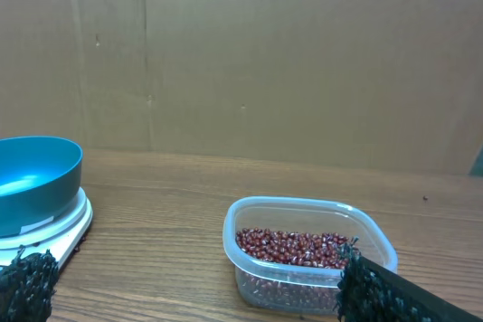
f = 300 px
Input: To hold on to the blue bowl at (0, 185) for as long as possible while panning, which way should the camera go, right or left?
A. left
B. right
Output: A
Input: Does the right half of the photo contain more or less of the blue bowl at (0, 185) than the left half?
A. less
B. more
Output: A
